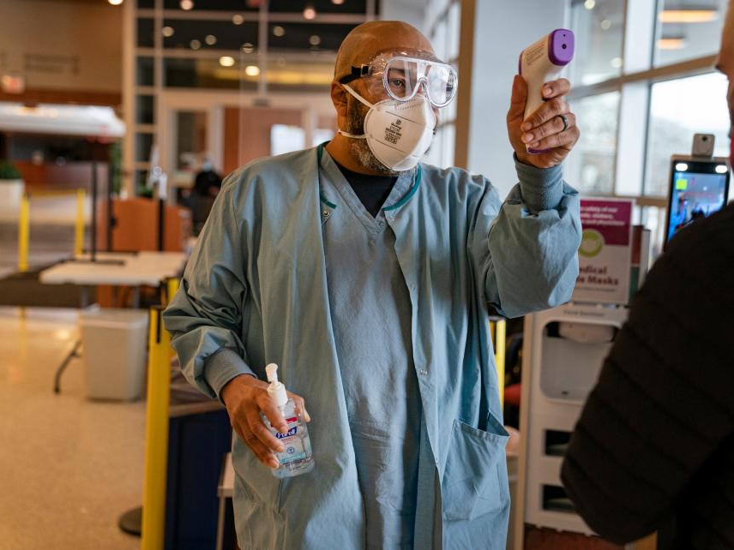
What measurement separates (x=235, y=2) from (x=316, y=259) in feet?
41.7

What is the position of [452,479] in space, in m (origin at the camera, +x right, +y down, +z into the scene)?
(0.16, 0.38, 1.57)

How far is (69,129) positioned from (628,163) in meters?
40.4

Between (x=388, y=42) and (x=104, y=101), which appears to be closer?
(x=388, y=42)

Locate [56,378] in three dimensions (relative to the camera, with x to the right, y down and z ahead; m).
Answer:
(-2.18, 0.72, 5.96)

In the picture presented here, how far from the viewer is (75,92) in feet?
50.3

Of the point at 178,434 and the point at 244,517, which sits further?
the point at 178,434

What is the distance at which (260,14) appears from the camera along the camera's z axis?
525 inches

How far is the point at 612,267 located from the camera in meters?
2.43

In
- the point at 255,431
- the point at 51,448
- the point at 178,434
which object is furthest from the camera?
the point at 51,448

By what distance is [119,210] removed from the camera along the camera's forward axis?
8.05 meters

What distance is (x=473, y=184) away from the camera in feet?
5.57

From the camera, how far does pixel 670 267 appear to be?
0.93 meters

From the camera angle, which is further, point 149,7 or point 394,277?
point 149,7

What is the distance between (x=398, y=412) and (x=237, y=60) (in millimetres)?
12683

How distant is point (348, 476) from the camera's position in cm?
151

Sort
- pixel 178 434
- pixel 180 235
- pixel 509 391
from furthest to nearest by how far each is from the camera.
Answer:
pixel 180 235 → pixel 509 391 → pixel 178 434

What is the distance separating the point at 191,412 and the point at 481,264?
1.74 m

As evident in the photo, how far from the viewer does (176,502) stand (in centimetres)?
305

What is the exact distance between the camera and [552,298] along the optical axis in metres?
1.45

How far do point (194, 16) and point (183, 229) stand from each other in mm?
6605

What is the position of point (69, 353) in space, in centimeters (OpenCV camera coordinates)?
(-220, 58, 630)

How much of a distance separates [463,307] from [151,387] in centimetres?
167
